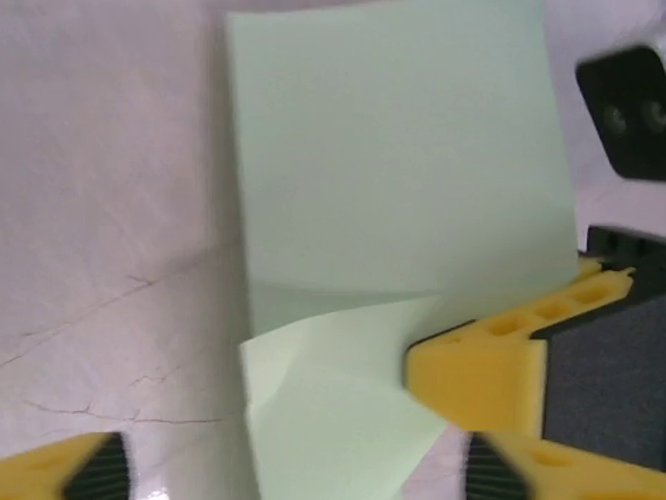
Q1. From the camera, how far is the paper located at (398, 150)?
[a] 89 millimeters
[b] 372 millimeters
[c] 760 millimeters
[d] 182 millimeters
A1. [d] 182 millimeters

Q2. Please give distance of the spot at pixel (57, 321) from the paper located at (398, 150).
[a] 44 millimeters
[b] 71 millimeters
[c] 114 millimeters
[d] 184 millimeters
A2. [c] 114 millimeters

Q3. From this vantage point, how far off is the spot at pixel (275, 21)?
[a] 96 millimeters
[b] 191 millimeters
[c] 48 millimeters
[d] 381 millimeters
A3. [b] 191 millimeters

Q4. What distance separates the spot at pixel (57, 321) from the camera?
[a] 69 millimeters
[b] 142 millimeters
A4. [b] 142 millimeters

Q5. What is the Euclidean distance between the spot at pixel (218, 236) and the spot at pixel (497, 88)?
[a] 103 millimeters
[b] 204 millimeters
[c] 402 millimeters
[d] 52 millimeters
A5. [a] 103 millimeters

